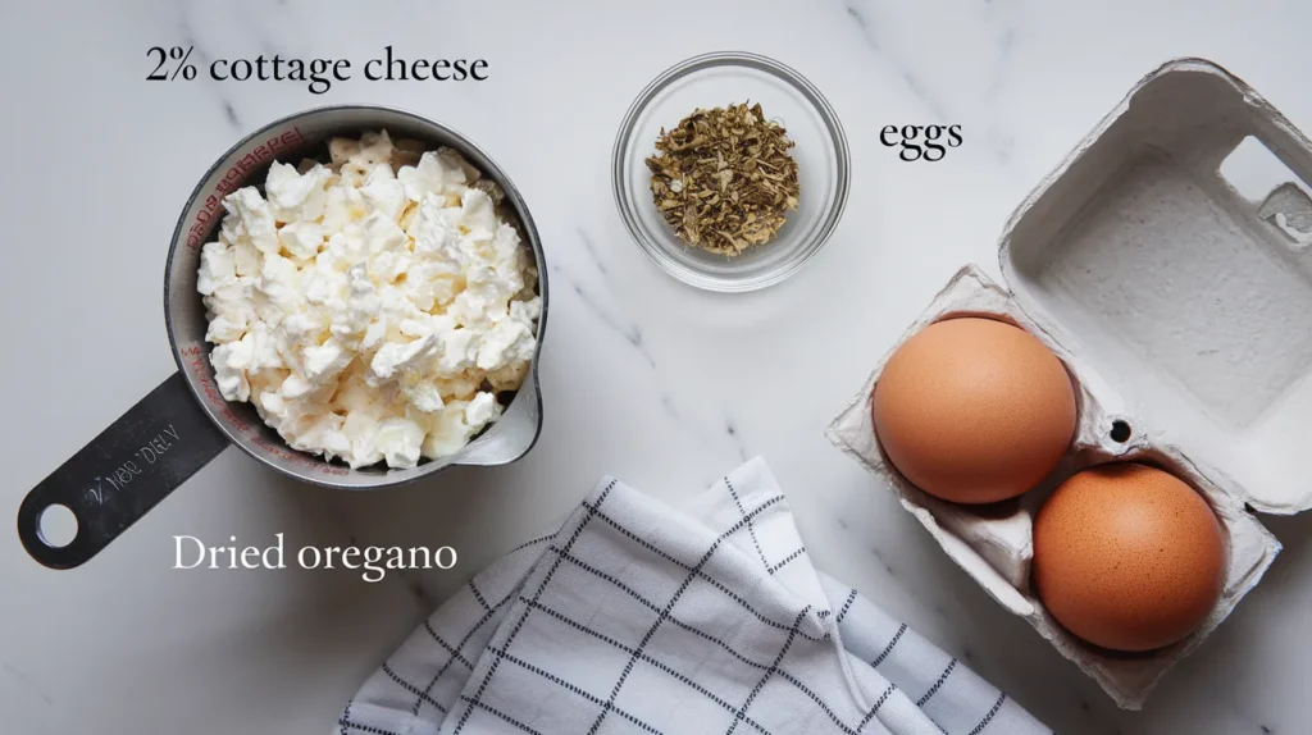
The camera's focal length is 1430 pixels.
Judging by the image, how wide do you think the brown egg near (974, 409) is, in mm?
44 millimeters
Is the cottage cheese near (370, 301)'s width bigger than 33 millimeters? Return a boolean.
true
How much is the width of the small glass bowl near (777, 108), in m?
0.060 meters
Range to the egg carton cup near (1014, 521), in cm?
32.3 centimeters
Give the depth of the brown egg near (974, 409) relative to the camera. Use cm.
30.5 centimeters
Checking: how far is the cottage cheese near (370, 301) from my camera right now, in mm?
302 millimeters
